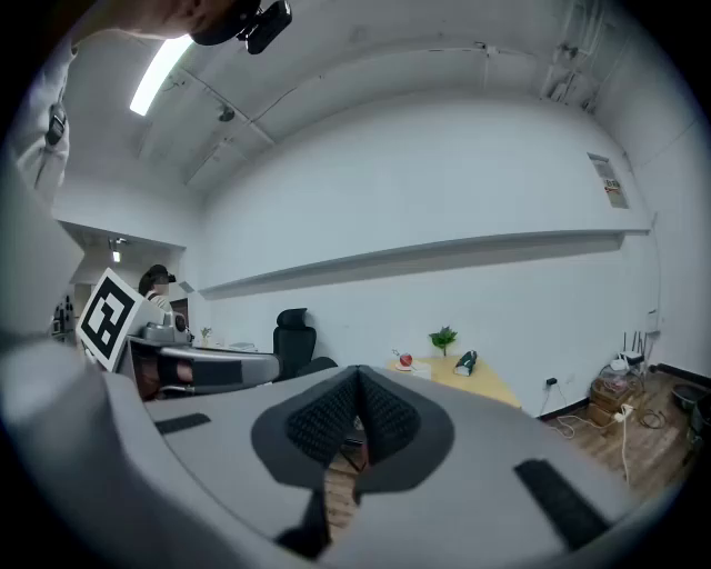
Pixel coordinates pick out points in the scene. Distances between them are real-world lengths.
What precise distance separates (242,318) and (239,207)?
137.1 cm

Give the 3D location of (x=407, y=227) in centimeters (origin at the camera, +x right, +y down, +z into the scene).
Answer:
(31.9, -36.9, 104.7)

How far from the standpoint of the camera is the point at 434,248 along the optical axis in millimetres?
1117

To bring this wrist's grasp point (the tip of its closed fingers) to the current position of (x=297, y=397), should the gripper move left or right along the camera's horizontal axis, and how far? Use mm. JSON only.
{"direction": "left", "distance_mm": 20}

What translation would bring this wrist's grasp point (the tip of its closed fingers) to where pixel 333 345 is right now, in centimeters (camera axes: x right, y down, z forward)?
(-19.6, 45.5, 122.5)

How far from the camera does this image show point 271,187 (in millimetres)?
1544

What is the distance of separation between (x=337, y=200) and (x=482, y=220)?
3.452ft

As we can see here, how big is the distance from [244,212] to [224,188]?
3.303 ft

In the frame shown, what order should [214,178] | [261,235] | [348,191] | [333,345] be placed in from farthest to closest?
[214,178]
[261,235]
[333,345]
[348,191]

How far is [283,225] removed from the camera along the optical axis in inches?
55.56

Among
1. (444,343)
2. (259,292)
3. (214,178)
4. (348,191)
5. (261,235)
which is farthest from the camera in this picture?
(214,178)

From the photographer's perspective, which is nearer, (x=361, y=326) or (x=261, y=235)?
(x=361, y=326)

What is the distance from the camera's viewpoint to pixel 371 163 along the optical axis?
1.18 metres

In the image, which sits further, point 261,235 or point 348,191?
point 261,235

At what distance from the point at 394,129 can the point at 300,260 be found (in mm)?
1408

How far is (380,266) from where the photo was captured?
125.4 cm

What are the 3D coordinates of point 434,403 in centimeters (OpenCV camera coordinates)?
(3.6, 5.6, 6.5)

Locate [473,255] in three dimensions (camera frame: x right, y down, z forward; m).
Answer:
(0.808, -0.200, 1.036)

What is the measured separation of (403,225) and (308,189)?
92.8cm

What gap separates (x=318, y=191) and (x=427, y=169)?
0.89 m

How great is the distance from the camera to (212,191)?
7.035 feet

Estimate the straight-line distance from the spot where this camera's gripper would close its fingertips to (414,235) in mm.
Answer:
1057

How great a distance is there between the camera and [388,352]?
1.18 meters

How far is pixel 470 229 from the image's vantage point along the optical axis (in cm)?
91.3

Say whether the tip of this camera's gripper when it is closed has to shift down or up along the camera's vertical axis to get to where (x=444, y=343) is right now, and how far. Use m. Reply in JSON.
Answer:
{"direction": "down", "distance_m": 0.350}

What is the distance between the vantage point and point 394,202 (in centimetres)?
109.0

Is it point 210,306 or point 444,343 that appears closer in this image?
point 444,343
